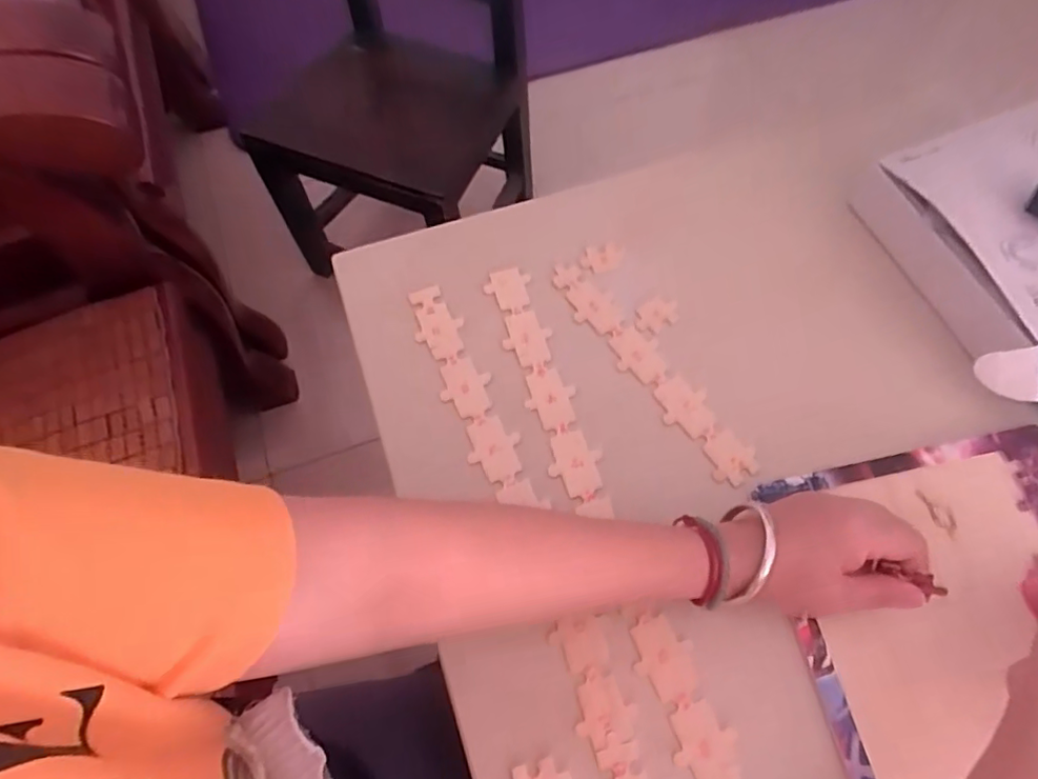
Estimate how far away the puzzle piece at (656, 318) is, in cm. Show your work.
Edge pixels: (634, 316), (677, 316)
Real span ≈ 3.3 cm
Apparent span = 677 - 634 = 43 px
Focal length ≈ 600 px
Depth = focal length · real span / apparent span = 600 · 3.3 / 43 = 46.0 cm
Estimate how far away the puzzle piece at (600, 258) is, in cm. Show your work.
Edge pixels: (580, 258), (621, 258)
Real span ≈ 3.3 cm
Apparent span = 621 - 580 = 41 px
Depth = focal length · real span / apparent span = 600 · 3.3 / 41 = 48.3 cm
